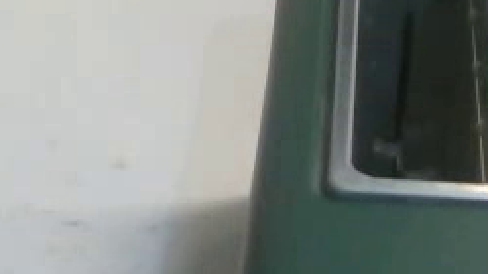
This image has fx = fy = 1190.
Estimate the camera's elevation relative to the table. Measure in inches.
12.8 inches
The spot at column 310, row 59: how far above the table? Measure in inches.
6.1 inches
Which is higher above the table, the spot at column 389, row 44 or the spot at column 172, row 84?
the spot at column 389, row 44
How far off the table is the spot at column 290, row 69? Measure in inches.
6.0 inches
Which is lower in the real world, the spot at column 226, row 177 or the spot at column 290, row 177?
the spot at column 226, row 177
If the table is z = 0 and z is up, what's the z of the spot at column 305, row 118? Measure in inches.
6.1 inches
